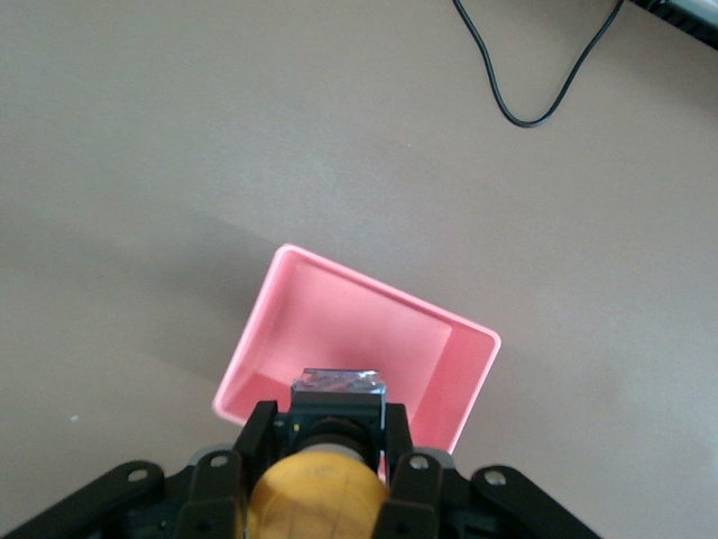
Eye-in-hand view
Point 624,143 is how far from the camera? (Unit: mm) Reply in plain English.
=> The estimated depth of point 624,143 from the camera is 331 millimeters.
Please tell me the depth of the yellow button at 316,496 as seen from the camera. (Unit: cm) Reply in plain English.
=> The distance between the lens and the yellow button at 316,496 is 11.0 centimeters.
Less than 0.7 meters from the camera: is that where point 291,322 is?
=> Yes
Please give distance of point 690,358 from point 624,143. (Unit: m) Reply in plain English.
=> The segment joining point 690,358 and point 624,143 has a length of 0.181 meters.
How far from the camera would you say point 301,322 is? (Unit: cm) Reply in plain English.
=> The estimated depth of point 301,322 from the camera is 32.2 centimeters.
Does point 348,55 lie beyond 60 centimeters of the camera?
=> No
